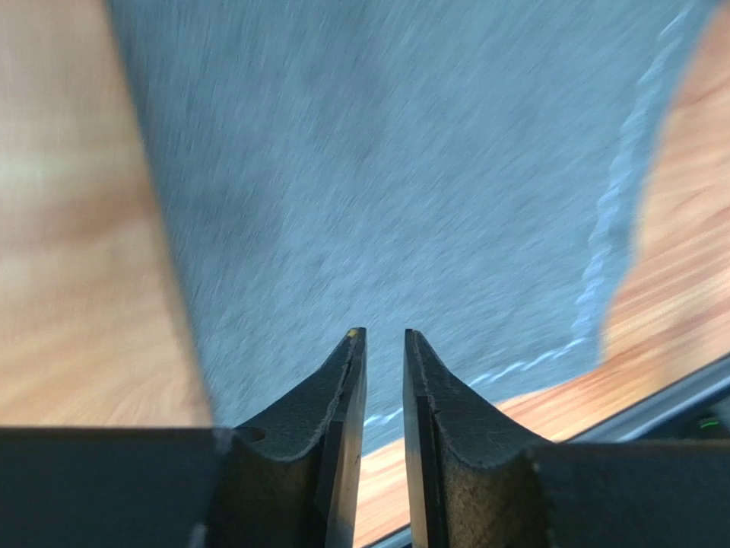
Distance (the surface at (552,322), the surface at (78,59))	10.6 inches
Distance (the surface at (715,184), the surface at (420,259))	8.6 inches
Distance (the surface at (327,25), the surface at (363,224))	3.1 inches
